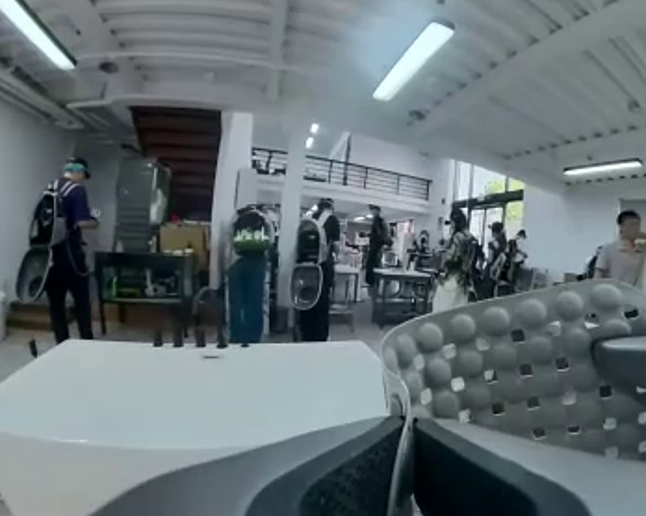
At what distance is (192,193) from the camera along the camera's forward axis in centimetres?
433.9

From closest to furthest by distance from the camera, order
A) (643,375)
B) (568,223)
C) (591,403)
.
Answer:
(643,375)
(591,403)
(568,223)

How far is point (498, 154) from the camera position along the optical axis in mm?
3845

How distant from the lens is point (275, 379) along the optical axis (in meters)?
1.017

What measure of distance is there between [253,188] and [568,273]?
5.910 meters

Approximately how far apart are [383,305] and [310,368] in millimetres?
2862

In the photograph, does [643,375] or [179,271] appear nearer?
[643,375]

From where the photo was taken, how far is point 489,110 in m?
2.719

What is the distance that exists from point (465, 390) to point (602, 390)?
10.0 centimetres

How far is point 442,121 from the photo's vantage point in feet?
9.871

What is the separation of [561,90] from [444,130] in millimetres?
1750

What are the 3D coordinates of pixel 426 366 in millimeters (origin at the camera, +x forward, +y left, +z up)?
(185, -72, -80)

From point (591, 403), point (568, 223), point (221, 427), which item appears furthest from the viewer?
point (568, 223)

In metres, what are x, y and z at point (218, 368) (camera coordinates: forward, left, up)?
(1.093, 0.430, -0.425)

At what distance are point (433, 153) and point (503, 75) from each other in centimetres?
183.5

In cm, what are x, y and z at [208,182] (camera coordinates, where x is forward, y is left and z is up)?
(436.9, 176.5, 114.0)

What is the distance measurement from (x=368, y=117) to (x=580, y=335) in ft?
12.948

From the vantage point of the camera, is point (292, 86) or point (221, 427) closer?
point (221, 427)

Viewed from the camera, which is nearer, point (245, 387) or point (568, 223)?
point (245, 387)

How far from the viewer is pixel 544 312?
15.5 centimetres

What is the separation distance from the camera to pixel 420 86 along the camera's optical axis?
268.4cm

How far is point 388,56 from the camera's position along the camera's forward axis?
231.2cm

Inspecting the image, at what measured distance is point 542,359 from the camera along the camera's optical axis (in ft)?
0.480
